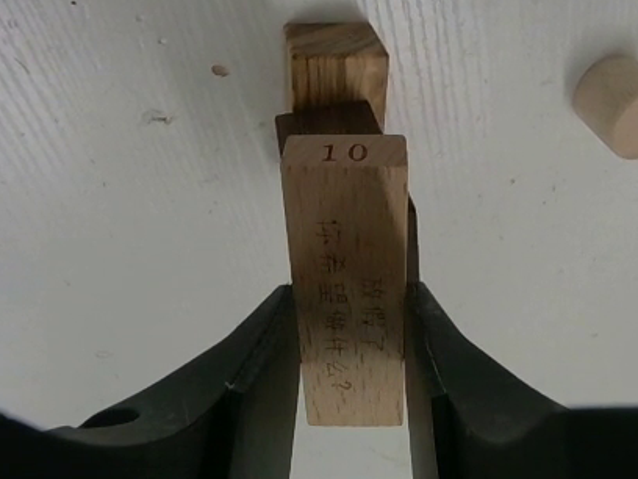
**If I draw an arrow from the gripper to the wooden cylinder at (x=624, y=102), does it point right or left?
Options: right | left**
right

**For someone behind the camera facing the same way, is the wooden cylinder at (x=624, y=102) on their left-hand side?
Options: yes | no**
no

